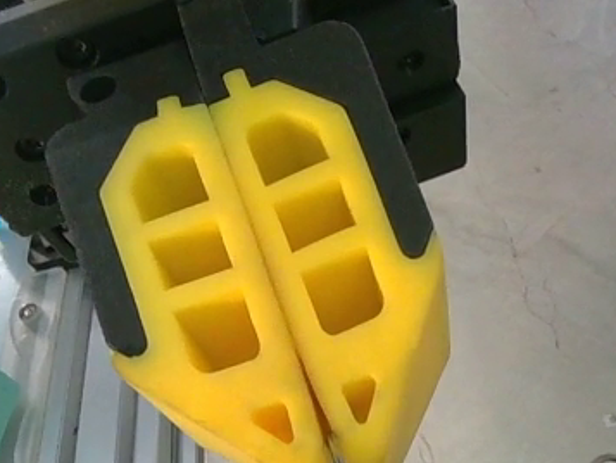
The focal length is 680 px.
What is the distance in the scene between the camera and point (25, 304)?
374 millimetres

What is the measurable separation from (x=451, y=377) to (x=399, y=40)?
170mm

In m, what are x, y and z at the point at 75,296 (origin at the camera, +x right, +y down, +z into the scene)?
(-0.123, 0.035, 0.367)

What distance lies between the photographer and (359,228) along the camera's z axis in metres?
0.098

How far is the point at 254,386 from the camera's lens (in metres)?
0.093

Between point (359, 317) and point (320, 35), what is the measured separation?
1.72 inches

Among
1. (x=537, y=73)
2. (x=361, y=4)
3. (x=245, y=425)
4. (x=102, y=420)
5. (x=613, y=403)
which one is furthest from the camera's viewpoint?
(x=537, y=73)

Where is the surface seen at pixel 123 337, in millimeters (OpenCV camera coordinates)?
(-26, 15, 97)

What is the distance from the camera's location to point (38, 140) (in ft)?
0.415

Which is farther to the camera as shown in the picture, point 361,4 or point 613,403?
point 613,403

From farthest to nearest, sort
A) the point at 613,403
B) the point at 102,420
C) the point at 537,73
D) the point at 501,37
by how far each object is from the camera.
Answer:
the point at 501,37 → the point at 537,73 → the point at 102,420 → the point at 613,403

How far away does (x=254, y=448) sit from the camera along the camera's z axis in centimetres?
9.1

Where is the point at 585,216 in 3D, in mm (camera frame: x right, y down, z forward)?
(127, -7, 305)

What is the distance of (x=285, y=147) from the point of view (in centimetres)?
10.6

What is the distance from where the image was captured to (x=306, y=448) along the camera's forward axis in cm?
9.1

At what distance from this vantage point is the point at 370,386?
9.3cm

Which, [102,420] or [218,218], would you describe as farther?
[102,420]

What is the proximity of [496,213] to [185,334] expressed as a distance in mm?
250

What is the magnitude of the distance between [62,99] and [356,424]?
75 millimetres

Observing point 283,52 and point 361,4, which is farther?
point 361,4

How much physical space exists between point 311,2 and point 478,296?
0.191 metres

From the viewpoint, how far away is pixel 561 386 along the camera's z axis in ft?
0.835
